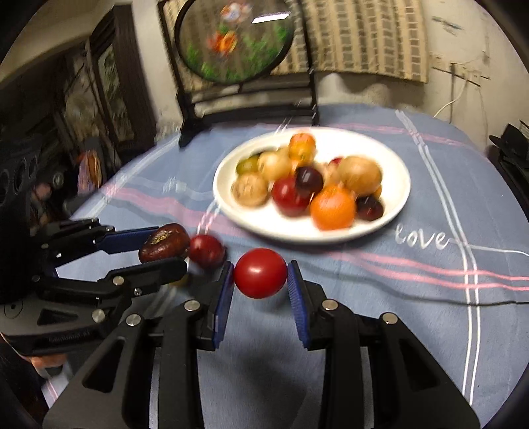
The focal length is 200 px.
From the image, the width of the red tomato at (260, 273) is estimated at 3.2 cm.
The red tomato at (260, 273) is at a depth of 11.1 cm.
